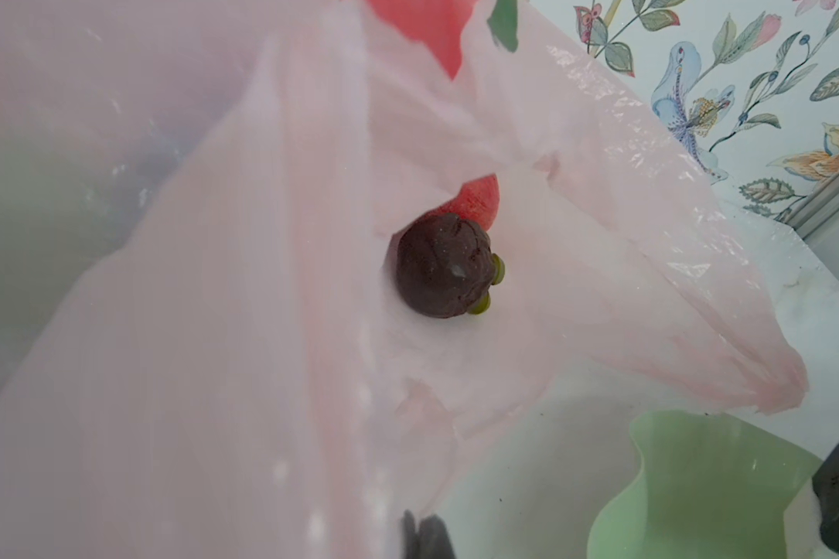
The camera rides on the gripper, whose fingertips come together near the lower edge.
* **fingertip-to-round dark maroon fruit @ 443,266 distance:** 19.7 cm
